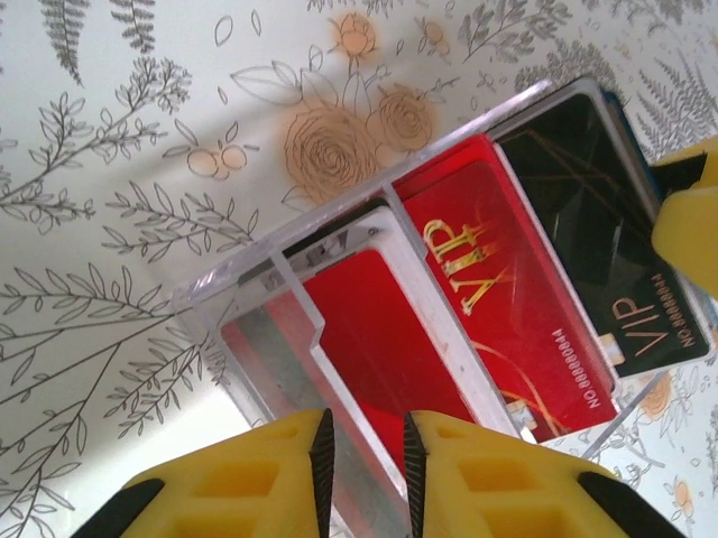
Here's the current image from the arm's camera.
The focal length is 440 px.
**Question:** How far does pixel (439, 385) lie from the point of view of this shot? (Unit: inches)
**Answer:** Close to 4.4in.

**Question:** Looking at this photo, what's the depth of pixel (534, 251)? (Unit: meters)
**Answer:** Around 0.120m.

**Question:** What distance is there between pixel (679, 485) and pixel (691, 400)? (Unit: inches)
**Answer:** I'd say 2.1in.

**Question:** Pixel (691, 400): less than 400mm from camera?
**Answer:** yes

